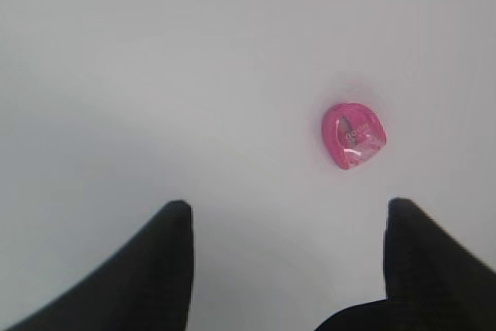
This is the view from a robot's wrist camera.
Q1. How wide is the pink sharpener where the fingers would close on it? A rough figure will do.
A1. 38 mm

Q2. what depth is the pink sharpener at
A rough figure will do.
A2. 324 mm

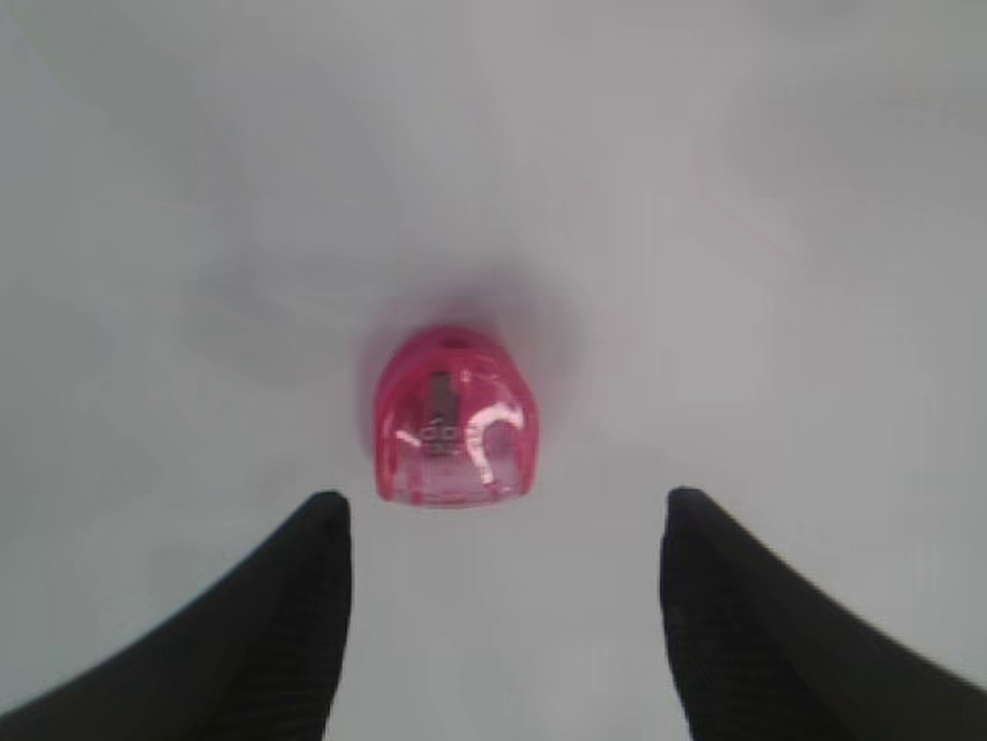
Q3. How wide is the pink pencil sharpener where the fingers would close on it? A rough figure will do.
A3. 35 mm

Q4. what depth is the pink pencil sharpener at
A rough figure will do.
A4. 163 mm

